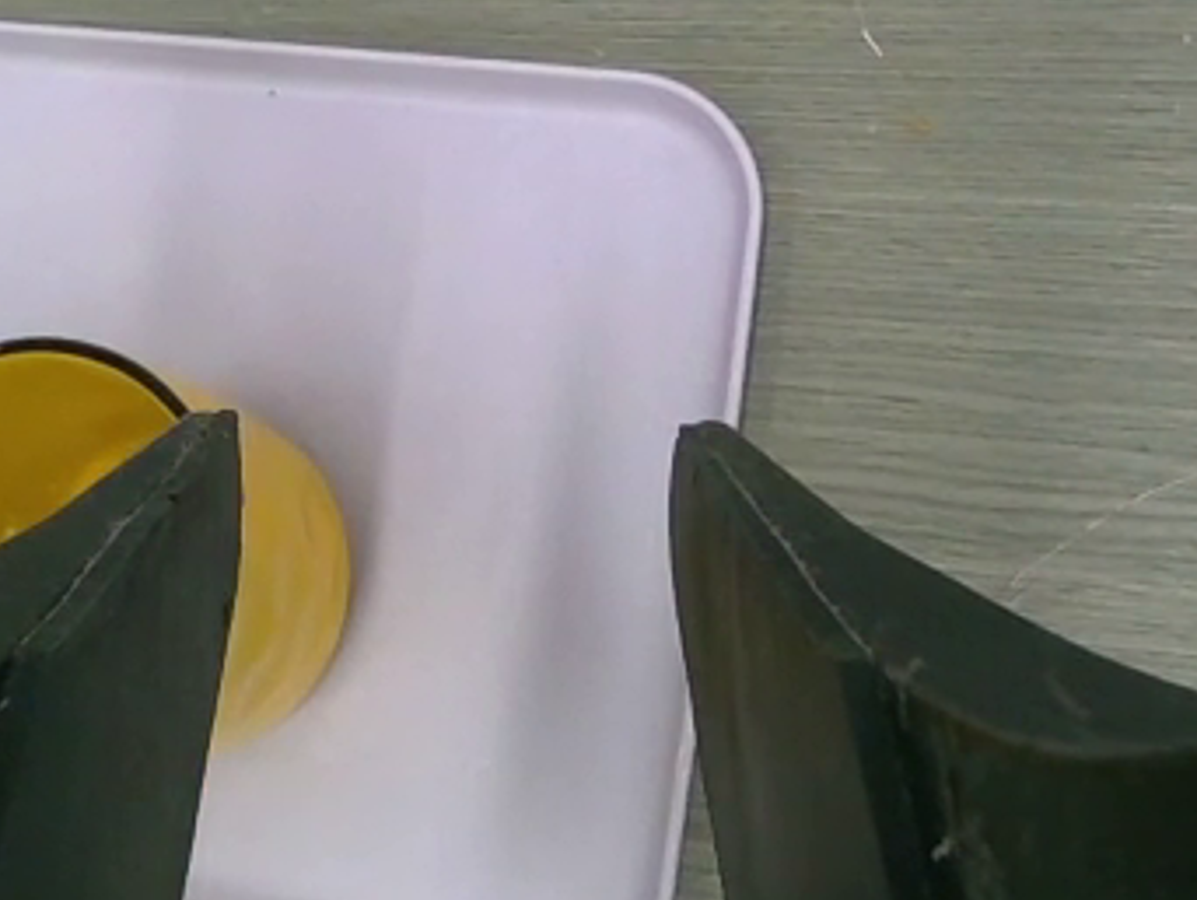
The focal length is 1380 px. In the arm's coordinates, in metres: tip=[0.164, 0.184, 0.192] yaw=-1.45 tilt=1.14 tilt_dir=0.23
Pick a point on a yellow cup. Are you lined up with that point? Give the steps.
Yellow cup: at (19, 425)
Going straight down, the gripper lands at: (648, 555)
Gap right in the image ≈ -0.126 m
Gap up in the image ≈ 0.024 m
Image right, in the arm's axes = (cos(yaw), sin(yaw)) = (cos(-1.45), sin(-1.45)) = (0.121, -0.993)
Image up, in the arm's axes = (-sin(yaw), cos(yaw)) = (0.993, 0.121)
Move = gap right × image right + gap up × image up = -0.126 × (0.121, -0.993) + 0.024 × (0.993, 0.121) = (0.009, 0.128) m
Target = tip + move = (0.164, 0.184) + (0.009, 0.128) = (0.173, 0.312) m
Length of the move = √(0.009² + 0.128²) = 0.128 m
Lined up (within 0.02 m)? 0.128 ≥ 0.02, so no
